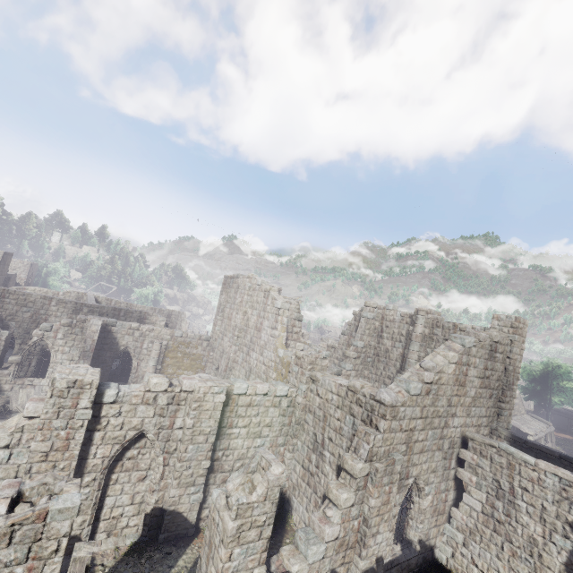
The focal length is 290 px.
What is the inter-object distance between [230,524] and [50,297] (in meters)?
24.7

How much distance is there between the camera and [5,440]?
8758 millimetres

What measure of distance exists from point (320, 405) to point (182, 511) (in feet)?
22.7

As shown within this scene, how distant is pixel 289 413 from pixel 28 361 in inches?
878

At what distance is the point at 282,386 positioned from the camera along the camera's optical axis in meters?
13.9

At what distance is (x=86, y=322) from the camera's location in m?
21.3

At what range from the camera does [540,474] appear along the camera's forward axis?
10.8 m

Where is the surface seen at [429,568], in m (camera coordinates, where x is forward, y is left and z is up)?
(12.05, -6.00, -11.88)

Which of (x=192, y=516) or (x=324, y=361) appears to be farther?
(x=324, y=361)

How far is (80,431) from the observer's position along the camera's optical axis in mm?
9477

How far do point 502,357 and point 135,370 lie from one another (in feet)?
83.0

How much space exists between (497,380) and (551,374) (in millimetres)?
42997

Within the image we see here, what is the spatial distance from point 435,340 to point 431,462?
8.77 metres

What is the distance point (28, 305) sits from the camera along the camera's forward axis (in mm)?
22578

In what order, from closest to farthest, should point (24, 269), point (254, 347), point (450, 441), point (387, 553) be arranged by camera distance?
point (387, 553) → point (450, 441) → point (254, 347) → point (24, 269)

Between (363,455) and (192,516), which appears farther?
(192,516)

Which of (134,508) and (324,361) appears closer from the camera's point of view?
(134,508)

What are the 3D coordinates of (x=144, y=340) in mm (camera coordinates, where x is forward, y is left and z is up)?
(23594, 11686, -4461)

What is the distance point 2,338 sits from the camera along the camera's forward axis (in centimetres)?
1889

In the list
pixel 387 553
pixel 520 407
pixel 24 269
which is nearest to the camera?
pixel 387 553

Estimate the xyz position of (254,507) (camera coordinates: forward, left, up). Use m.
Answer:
(7.34, 0.81, -5.66)

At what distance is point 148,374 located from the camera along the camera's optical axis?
919 inches

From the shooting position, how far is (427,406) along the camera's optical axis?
11867 mm
